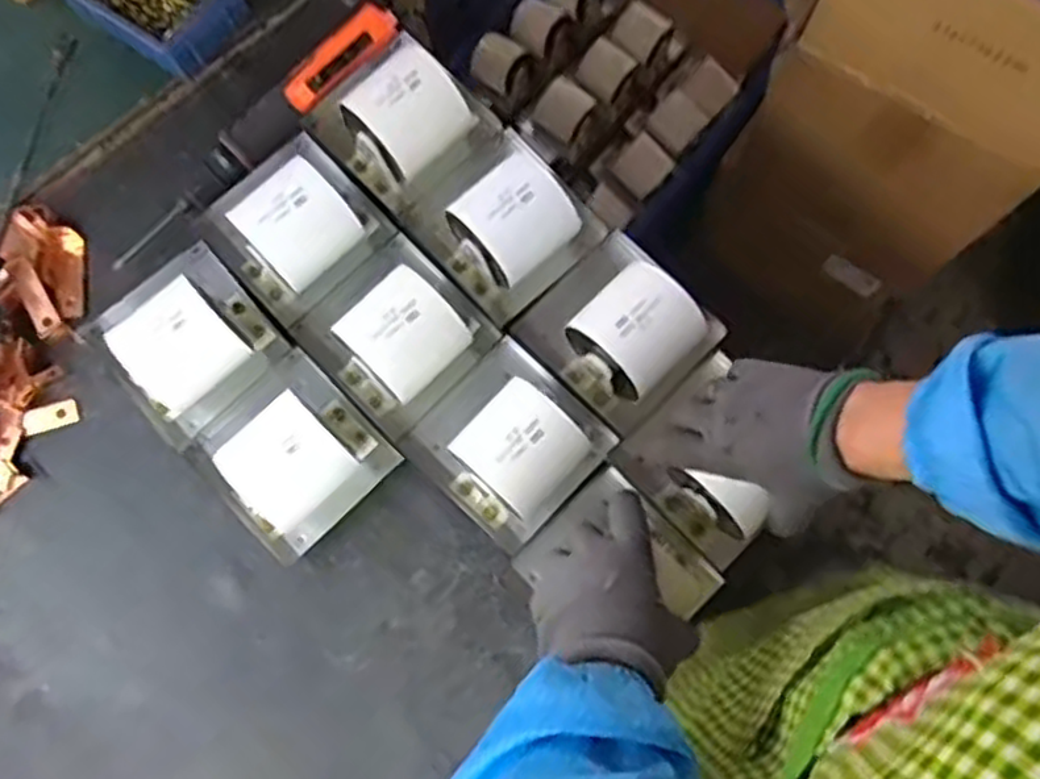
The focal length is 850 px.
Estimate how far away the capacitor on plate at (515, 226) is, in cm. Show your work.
Edges: (439, 158), (555, 283)
Real span ≈ 13.3 cm
Apparent span = sqrt((555 - 439)^2 + (283 - 158)^2) = 171 px
Depth = focal length * real span / apparent span = 850 * 13.3 / 171 = 66.1 cm
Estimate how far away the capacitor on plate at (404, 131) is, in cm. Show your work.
Edges: (341, 81), (453, 190)
Real span ≈ 12.5 cm
Apparent span = sqrt((453 - 341)^2 + (190 - 81)^2) = 156 px
Depth = focal length * real span / apparent span = 850 * 12.5 / 156 = 68.1 cm
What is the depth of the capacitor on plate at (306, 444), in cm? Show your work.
Edges: (238, 399), (347, 513)
Real span ≈ 11.7 cm
Apparent span = sqrt((347 - 238)^2 + (513 - 399)^2) = 158 px
Depth = focal length * real span / apparent span = 850 * 11.7 / 158 = 62.9 cm
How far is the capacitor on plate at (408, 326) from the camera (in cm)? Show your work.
Edges: (340, 281), (451, 390)
Real span ≈ 11.7 cm
Apparent span = sqrt((451 - 340)^2 + (390 - 281)^2) = 156 px
Depth = focal length * real span / apparent span = 850 * 11.7 / 156 = 63.8 cm
